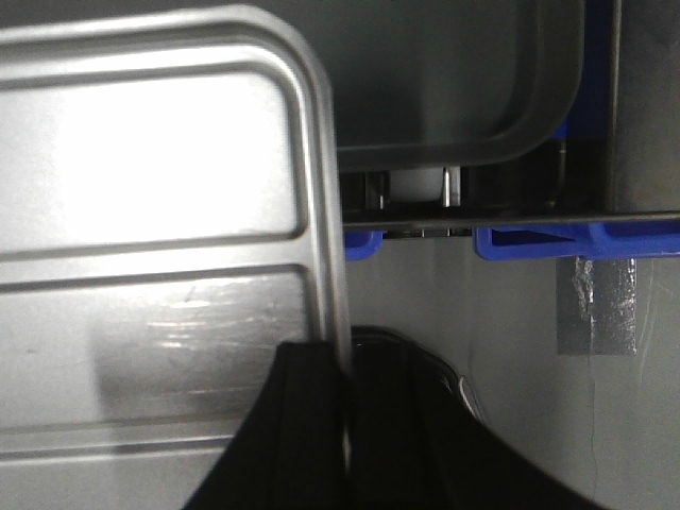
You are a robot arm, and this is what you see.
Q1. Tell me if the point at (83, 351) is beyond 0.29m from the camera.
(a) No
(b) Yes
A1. (a) No

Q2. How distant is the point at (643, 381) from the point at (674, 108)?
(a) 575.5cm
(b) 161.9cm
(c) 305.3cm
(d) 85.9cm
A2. (d) 85.9cm

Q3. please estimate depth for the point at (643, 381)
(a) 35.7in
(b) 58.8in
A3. (a) 35.7in

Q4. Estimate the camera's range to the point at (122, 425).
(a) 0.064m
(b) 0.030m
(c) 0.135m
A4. (c) 0.135m

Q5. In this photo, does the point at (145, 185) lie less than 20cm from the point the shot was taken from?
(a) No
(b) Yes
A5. (b) Yes

